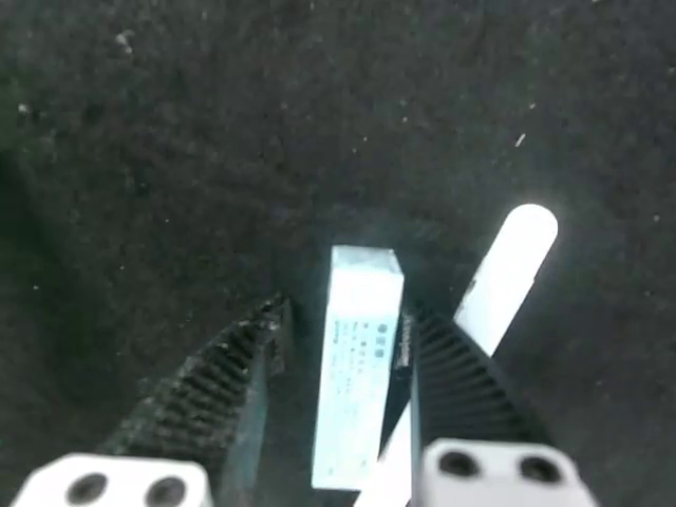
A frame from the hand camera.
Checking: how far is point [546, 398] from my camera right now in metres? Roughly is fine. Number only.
0.13
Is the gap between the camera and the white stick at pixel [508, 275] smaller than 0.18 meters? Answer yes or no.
yes
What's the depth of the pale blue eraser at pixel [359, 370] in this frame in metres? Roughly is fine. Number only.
0.11
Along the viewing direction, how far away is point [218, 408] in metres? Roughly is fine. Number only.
0.09
